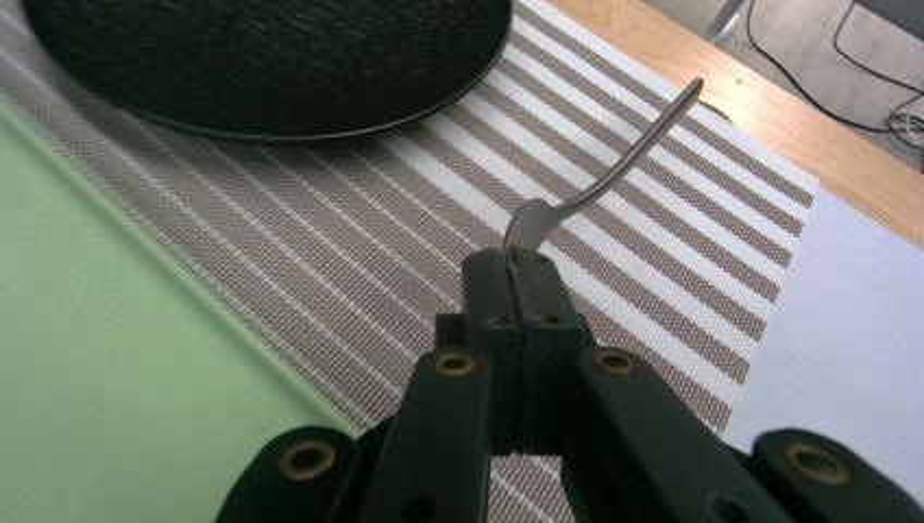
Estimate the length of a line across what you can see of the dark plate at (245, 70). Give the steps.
Real span ≈ 16.0 cm
Opposite edges: (68, 70), (487, 70)
Span in the image = 487 - 68 = 419 px
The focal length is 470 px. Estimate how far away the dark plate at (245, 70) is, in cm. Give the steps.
Depth = focal length * real span / span in the image = 470 * 16.0 / 419 = 17.9 cm
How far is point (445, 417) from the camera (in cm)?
6.3
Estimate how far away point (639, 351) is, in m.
0.18
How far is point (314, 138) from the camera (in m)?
0.17
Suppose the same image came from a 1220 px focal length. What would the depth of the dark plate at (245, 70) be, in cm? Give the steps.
Depth = focal length * real span / span in the image = 1220 * 16.0 / 419 = 46.6 cm
